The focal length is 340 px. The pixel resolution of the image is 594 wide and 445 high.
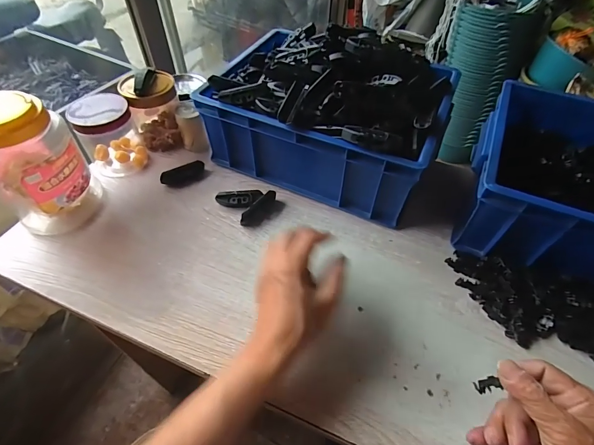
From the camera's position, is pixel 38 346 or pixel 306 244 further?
pixel 38 346

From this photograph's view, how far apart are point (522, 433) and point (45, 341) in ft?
3.795

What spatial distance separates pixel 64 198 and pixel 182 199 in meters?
0.153

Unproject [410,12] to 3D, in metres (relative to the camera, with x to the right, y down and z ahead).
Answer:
(0.501, -0.925, 1.482)

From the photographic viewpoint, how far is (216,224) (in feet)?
1.617

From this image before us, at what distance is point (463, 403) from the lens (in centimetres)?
35.0

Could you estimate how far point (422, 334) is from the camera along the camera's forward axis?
39.7 cm

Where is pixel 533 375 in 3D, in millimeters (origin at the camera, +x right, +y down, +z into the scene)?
(213, 138, 302)

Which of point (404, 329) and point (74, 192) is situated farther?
point (74, 192)

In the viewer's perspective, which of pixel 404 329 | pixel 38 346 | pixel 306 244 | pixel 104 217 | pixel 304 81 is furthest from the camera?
pixel 38 346

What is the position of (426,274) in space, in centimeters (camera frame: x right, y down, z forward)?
(17.3, 6.9, 44.9)

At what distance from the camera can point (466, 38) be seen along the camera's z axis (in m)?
1.278

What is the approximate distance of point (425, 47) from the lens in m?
1.428

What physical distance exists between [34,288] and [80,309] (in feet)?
0.229

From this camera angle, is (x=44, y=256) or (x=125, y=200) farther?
(x=125, y=200)

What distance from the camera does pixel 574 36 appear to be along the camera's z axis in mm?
1107

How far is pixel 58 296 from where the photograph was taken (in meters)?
0.418

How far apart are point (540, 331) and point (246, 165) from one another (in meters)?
0.450

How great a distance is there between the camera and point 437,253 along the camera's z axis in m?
0.467

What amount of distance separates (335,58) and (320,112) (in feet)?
0.299

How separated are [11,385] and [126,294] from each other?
35.03 inches

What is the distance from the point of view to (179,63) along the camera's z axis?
2.832 ft

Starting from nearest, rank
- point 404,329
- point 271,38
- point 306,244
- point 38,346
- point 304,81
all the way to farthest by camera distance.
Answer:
point 306,244, point 404,329, point 304,81, point 271,38, point 38,346
